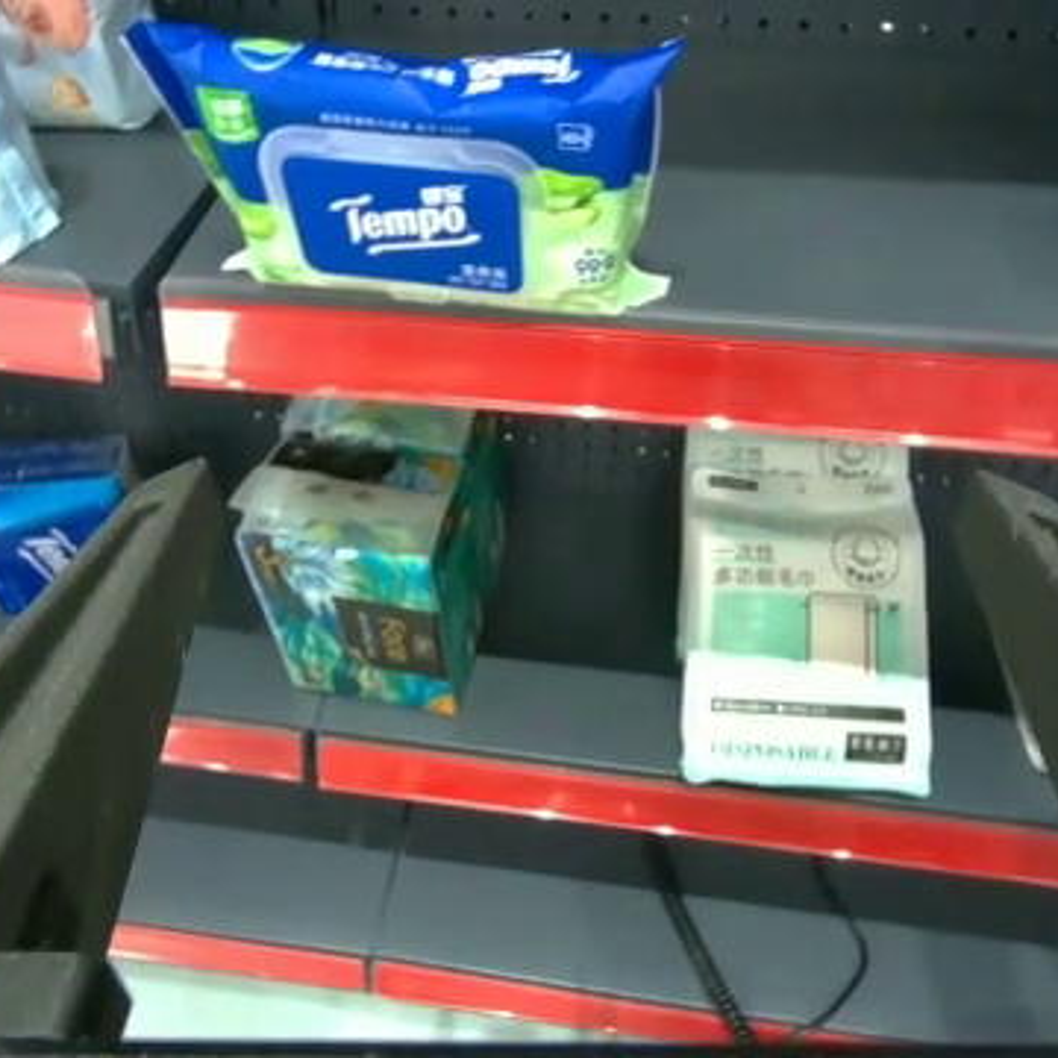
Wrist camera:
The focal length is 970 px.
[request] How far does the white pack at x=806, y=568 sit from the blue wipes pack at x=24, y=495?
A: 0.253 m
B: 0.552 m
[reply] B: 0.552 m
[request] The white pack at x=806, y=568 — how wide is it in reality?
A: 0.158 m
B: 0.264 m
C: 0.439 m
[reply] A: 0.158 m
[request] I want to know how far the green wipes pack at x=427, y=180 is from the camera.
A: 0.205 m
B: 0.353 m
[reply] B: 0.353 m
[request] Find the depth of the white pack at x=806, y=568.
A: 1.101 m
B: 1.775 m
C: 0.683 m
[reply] C: 0.683 m
